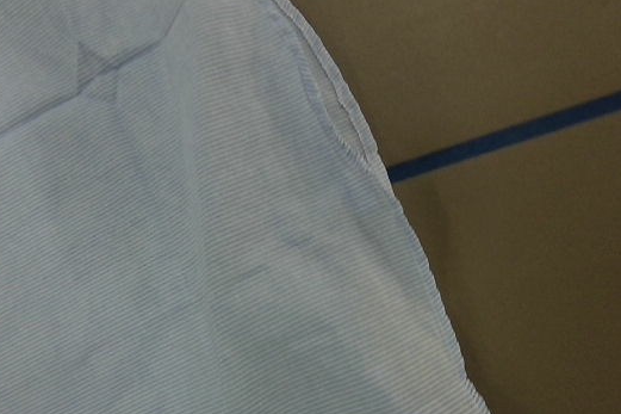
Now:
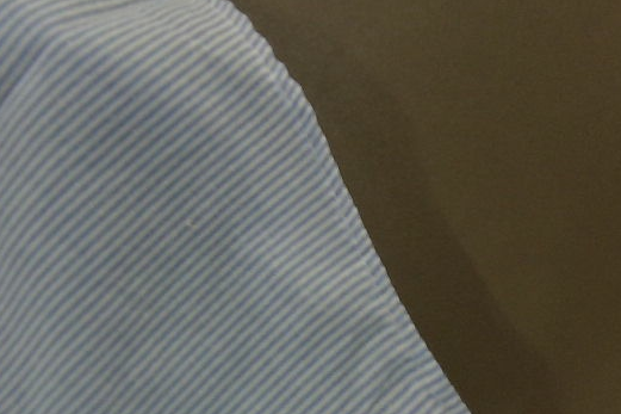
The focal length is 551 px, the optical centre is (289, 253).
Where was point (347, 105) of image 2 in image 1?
out of view
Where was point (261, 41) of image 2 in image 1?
out of view
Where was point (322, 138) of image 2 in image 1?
out of view
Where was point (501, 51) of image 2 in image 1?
out of view
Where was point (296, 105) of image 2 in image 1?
out of view
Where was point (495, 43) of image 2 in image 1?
out of view
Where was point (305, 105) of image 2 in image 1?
out of view
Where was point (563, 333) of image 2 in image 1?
out of view
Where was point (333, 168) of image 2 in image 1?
out of view
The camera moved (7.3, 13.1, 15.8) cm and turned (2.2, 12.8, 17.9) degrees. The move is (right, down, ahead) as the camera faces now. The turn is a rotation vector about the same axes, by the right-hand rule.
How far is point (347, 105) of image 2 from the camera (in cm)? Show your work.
Match in image 1: out of view, so can't triangulate
Estimated depth: about 15.5 cm
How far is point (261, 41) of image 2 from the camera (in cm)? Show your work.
Match in image 1: out of view, so can't triangulate
Estimated depth: about 14.1 cm
